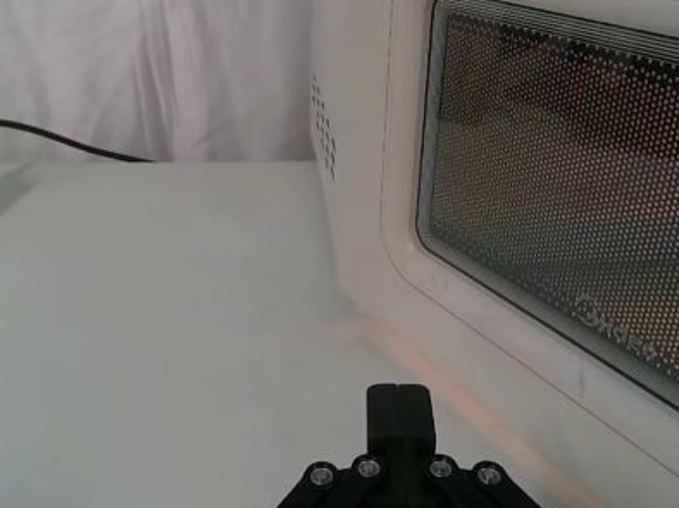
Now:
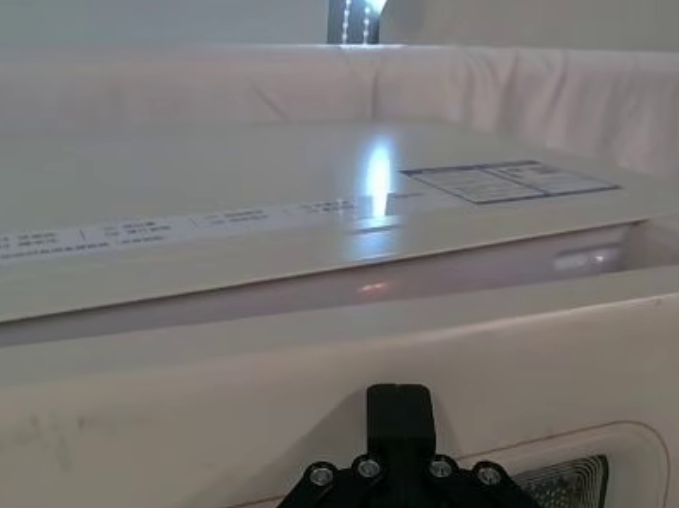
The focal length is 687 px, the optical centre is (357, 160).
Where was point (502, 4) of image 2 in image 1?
out of view
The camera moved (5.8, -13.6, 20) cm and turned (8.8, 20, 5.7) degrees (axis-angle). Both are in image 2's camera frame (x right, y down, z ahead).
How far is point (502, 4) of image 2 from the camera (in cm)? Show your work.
In image 1: out of view, so can't triangulate
Depth by eye ≈ 86.2 cm
